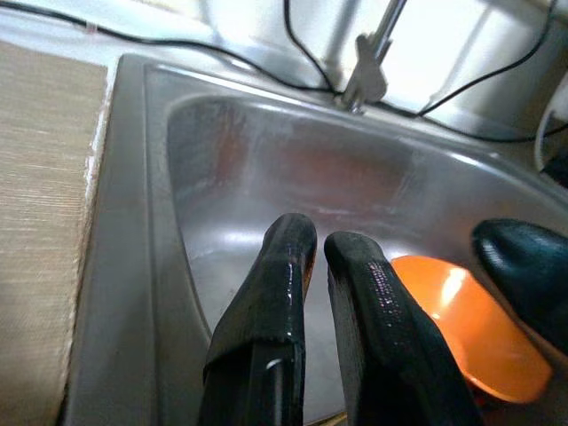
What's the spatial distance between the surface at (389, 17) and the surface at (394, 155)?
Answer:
6.0 inches
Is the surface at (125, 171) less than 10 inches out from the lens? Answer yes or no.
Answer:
Yes
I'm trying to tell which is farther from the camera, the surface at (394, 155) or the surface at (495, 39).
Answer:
The surface at (495, 39)
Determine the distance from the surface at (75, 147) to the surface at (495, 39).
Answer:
22.1 inches
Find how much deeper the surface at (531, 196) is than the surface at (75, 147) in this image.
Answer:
10.3 inches
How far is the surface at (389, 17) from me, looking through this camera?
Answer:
15.1 inches
